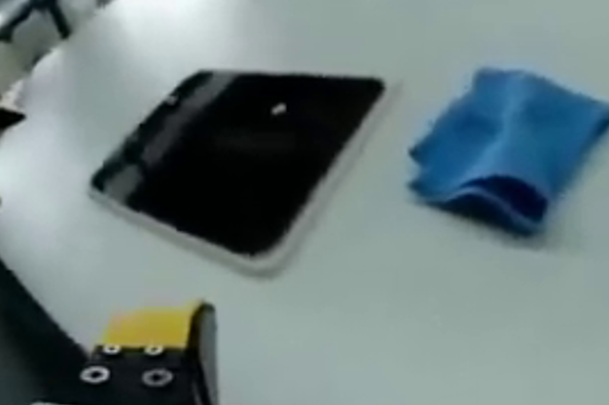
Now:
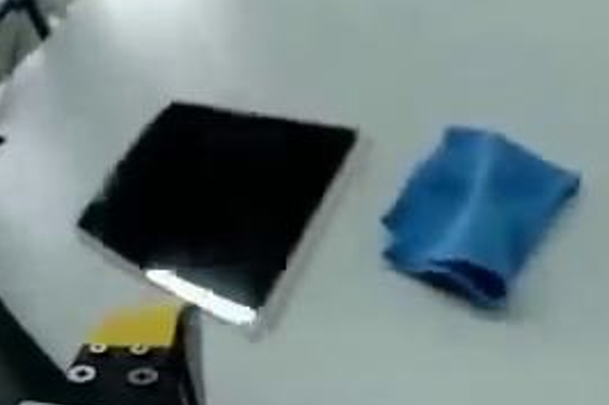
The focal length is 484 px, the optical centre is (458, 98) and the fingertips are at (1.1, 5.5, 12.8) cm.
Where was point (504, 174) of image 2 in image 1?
[537, 106]
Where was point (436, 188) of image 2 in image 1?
[463, 127]
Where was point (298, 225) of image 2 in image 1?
[321, 167]
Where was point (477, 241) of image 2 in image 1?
[514, 161]
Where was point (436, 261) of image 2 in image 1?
[470, 182]
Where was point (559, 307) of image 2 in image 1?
[596, 239]
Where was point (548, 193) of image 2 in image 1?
[583, 125]
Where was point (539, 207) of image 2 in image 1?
[573, 139]
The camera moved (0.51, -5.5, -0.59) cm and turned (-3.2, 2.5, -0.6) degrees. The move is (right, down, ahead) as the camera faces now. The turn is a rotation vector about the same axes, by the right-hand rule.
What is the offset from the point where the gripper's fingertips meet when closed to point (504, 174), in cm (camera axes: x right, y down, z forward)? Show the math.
Match in image 1: (537, 106)
Lens distortion: small
Without the rotation = (537, 106) rotated by (3.2, -2.5, 0.6) degrees = (516, 80)
Disparity in y = 80 - 174 = -94 px
Pixels from centre = 80 - 98 = -18 px
Depth = (focal length * move down - pixels from centre * move ahead) / disparity = (484 * (-5.5) - (-18) * (-0.59)) / (-94) = (-2662 - 10.62) / (-94) = -2672.62 / (-94) = 28.4 cm
Right of the camera = (x - centre x) * depth / focal length = (504 - 458) * 28.4 / 484 = 2.7 cm
Down from the camera = (y - centre y) * depth / focal length = (174 - 98) * 28.4 / 484 = 4.5 cm
From the fingertips = (right, down, depth) - fingertips = (2.7, 4.5, 28.4) - (1.1, 5.5, 12.8) = (1.6, -1.0, 15.6) cm
Between the fingers? no
